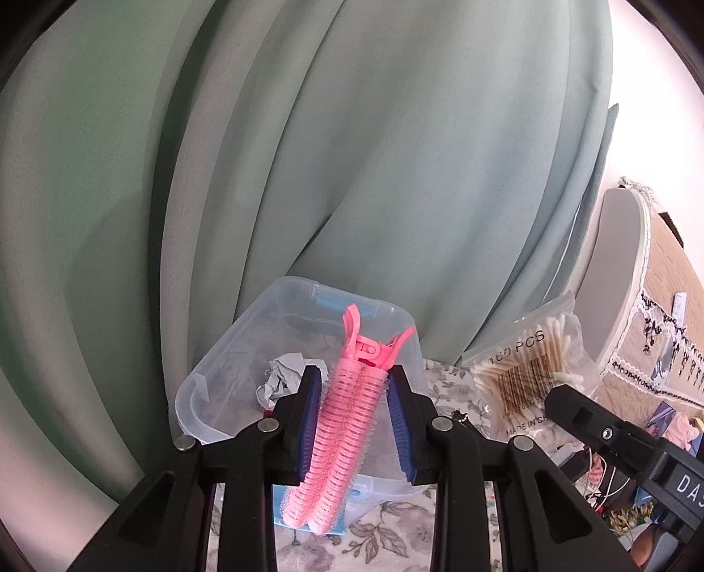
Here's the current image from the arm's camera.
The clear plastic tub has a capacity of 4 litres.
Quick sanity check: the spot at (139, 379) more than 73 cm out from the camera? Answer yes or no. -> No.
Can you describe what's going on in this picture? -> A black gripper is holding a pink hair roller clip in front of a clear plastic tub on a floral cloth. A bag of cotton swabs is to the right of the tub, and grey-green curtains hang behind it. A padded beige surface with lace trim and some clutter are at the right edge.
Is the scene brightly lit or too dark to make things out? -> It is lit well enough to make things out clearly, though the corners of the picture are dark.
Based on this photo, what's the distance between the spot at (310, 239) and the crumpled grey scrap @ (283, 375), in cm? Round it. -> Approx. 24 cm.
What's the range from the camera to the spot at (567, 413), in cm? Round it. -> Approx. 9 cm.
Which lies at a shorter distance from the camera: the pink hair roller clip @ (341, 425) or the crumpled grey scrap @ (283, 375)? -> The pink hair roller clip.
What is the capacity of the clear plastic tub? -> The clear plastic tub has a capacity of 4 litres.
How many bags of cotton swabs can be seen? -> There is one bag of cotton swabs.
